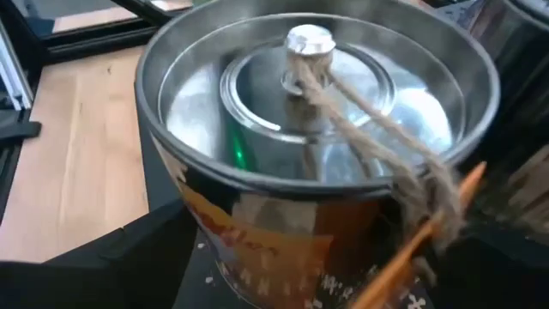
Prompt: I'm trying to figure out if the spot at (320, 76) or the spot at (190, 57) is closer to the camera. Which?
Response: the spot at (320, 76)

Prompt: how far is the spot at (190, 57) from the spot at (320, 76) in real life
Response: 2.3 inches

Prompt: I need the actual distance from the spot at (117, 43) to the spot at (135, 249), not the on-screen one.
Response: 20.9 inches

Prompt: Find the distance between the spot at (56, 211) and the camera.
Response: 11.7 inches

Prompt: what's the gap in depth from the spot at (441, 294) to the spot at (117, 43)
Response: 15.9 inches

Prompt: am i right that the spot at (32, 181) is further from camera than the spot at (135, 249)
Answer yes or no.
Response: yes

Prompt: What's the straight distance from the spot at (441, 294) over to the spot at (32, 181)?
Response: 16.2 inches

